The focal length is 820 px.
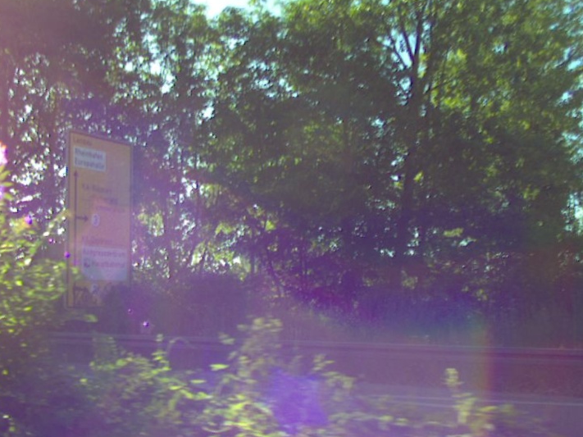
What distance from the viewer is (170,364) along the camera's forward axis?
4154 millimetres

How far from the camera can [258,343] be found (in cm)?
374

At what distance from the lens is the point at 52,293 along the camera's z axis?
3.69 m

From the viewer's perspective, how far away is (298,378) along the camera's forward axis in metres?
3.45

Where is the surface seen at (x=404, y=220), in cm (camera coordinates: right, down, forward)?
(334, 12, 2703)

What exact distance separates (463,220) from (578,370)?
7.73 metres

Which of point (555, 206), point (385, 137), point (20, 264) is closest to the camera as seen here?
point (20, 264)

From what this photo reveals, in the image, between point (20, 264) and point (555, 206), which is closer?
point (20, 264)

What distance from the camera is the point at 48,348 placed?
3737 millimetres

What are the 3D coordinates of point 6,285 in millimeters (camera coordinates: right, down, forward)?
(-1512, 343, 4172)

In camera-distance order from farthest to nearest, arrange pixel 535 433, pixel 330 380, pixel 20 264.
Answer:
pixel 535 433, pixel 20 264, pixel 330 380

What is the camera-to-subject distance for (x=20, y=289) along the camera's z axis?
4126mm

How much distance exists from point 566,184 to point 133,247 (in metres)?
20.0

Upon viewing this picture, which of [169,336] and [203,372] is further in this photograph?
[203,372]

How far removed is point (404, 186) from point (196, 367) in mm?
23745

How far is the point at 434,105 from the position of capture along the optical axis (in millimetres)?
23224

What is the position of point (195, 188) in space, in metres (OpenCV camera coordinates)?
(-3.78, -1.17, 32.28)

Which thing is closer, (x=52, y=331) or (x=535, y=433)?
(x=52, y=331)

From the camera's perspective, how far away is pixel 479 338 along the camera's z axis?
57.2 feet

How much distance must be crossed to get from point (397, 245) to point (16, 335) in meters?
23.1

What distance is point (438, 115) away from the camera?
22705 mm

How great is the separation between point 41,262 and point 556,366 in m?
14.1

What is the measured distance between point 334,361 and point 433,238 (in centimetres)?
2399
